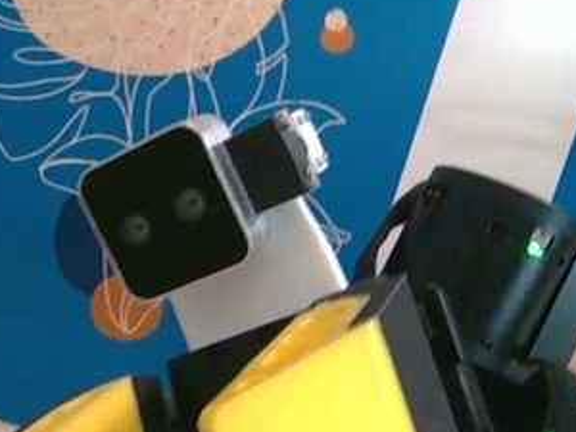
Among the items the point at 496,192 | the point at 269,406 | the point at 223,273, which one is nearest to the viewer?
the point at 269,406

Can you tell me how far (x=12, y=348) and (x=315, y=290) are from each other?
19.62 inches

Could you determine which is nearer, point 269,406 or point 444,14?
point 269,406

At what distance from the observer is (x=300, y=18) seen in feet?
2.10

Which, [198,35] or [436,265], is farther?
[198,35]

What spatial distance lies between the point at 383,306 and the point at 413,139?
522 mm

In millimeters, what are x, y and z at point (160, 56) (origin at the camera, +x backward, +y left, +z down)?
(-633, 106, -130)

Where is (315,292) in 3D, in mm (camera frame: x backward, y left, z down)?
(-211, -7, 22)

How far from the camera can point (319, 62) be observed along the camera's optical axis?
2.108ft

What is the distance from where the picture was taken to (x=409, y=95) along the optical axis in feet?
2.13

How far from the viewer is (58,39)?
626 mm

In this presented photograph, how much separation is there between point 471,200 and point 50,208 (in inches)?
17.82

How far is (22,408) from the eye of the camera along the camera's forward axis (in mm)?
635

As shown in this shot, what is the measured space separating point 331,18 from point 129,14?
16.4 cm

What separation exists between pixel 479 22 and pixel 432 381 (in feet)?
1.79

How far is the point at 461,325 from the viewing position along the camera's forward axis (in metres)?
0.25

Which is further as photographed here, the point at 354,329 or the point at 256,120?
the point at 256,120

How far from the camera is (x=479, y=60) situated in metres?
0.65

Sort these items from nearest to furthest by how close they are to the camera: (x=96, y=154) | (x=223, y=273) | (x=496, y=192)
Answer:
(x=223, y=273) → (x=496, y=192) → (x=96, y=154)

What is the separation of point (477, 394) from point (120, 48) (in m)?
0.51

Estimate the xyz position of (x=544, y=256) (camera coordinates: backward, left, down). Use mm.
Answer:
(-253, -81, 14)

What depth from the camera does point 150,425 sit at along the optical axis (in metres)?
0.19

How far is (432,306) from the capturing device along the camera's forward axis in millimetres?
199
